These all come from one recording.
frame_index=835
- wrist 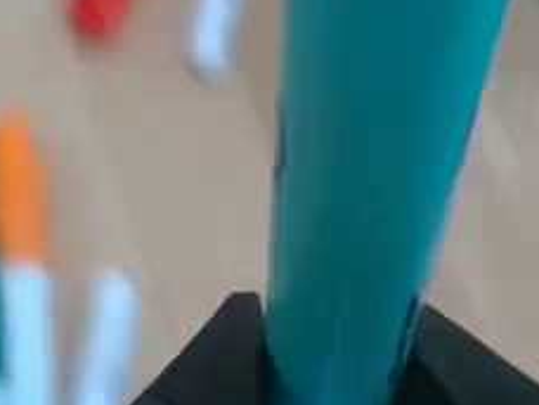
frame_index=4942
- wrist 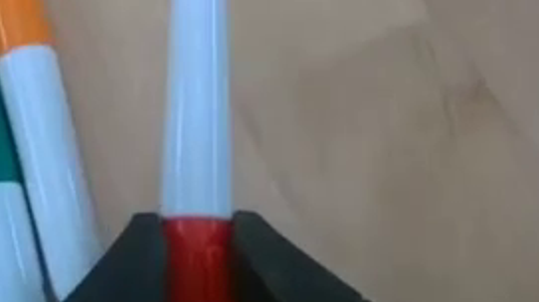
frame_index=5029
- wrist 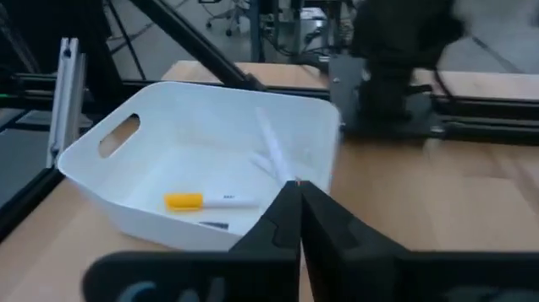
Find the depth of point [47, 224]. About 10.0 inches
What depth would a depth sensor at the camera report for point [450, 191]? About 11.2 inches
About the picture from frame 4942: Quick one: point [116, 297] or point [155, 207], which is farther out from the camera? Point [155, 207]
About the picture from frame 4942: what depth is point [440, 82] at About 5.5 inches
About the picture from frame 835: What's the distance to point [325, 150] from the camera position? About 2.5 inches
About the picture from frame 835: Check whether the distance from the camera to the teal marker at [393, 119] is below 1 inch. No
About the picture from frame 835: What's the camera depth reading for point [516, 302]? About 9.9 inches
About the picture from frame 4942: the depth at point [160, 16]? About 5.4 inches
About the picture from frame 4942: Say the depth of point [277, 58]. About 5.4 inches
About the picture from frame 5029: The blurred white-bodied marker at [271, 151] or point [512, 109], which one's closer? The blurred white-bodied marker at [271, 151]
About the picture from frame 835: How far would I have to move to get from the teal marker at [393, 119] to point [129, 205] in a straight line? About 5.9 inches
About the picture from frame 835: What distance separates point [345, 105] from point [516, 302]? About 8.2 inches
